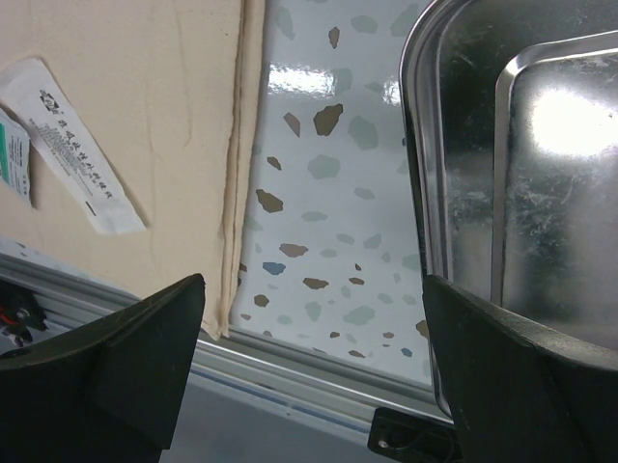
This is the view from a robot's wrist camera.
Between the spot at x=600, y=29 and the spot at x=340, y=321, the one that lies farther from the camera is the spot at x=340, y=321.
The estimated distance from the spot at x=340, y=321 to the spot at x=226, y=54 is 19.4 cm.
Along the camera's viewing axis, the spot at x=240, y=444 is 49.7 cm out.
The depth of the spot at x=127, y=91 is 21.9 cm.
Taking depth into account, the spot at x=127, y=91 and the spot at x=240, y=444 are 45.4 cm apart.
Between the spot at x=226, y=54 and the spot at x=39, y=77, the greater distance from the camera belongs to the spot at x=39, y=77.
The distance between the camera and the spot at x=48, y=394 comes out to 6.3 cm.
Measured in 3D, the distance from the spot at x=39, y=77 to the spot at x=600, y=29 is 29.3 cm.
